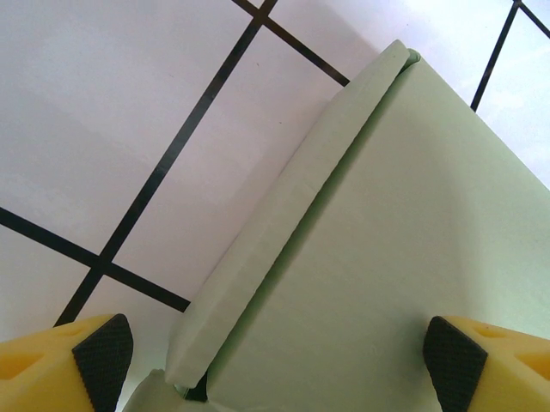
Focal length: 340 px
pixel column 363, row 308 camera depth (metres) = 0.085
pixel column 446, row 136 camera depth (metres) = 0.094
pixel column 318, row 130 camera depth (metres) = 0.110
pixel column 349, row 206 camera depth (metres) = 0.085
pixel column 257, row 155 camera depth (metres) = 0.118
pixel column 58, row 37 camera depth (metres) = 0.100
